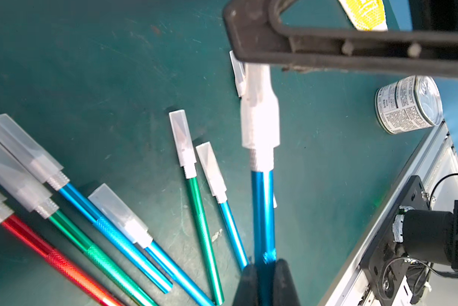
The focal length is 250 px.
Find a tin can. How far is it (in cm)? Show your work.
Pixel: (409, 108)
Opposite edges: (376, 110), (440, 97)
Size in the image = √((440 - 376)² + (110 - 97)²) = 65 px
Real size ≈ 9.0 cm
Distance from the camera = focal length × real size / size in the image = 250 × 9.0 / 65 = 34.6 cm
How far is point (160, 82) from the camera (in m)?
0.19
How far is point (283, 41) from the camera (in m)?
0.07
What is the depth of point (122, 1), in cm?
18.6
